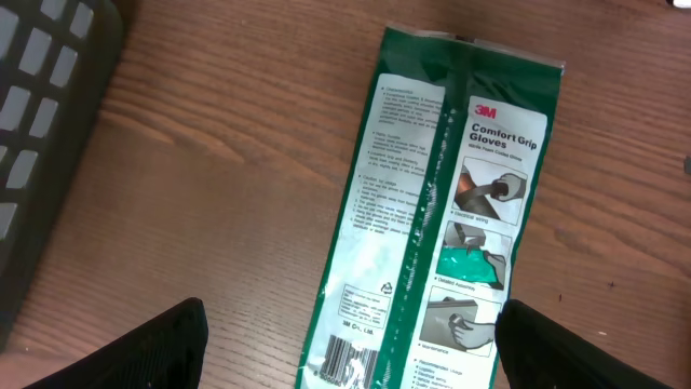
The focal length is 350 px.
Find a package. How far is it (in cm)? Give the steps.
Pixel: (461, 106)
Edges: (342, 203), (517, 244)
Apparent size = √((517 - 342)² + (244 - 203)²) = 180 px
True size ≈ 12.8 cm
Depth = focal length × true size / apparent size = 350 × 12.8 / 180 = 24.9 cm
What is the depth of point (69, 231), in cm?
27.6
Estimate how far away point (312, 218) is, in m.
0.268
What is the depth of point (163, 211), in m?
0.274
